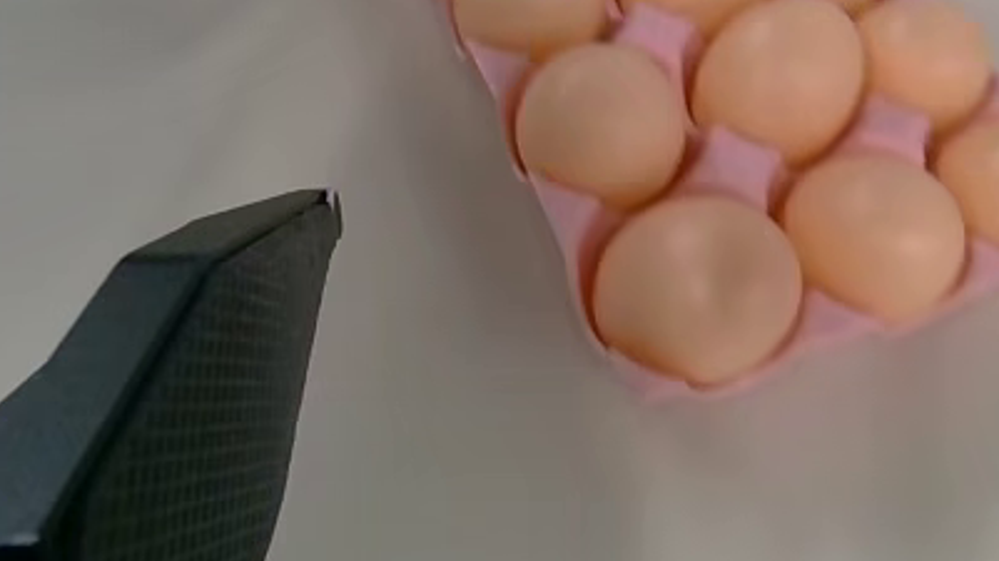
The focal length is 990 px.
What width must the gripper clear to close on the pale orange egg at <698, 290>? 4.2 cm
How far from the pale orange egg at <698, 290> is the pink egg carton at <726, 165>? 3.9 cm
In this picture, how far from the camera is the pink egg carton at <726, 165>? 22.6 cm
